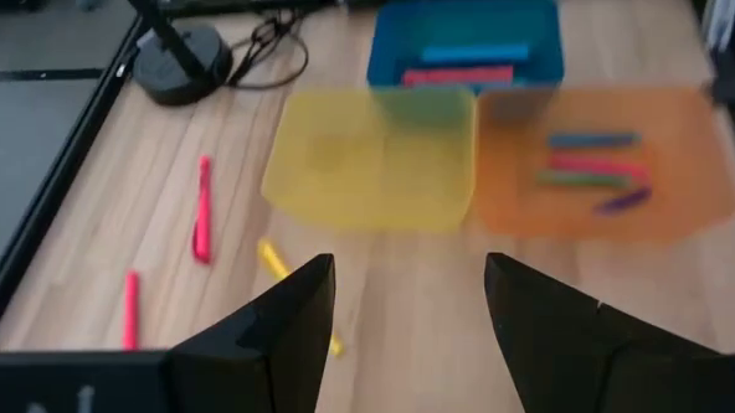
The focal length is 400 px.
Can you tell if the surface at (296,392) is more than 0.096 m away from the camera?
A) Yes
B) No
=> B
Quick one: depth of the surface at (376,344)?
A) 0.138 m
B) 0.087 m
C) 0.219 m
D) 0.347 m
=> D
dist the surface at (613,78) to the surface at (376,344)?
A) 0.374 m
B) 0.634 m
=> A
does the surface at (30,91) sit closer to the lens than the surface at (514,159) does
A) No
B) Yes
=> A
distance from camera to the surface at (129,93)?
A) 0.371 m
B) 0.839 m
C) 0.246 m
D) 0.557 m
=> D
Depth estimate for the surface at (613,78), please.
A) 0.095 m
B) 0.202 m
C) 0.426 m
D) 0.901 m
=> C
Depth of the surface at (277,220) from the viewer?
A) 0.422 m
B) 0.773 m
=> A
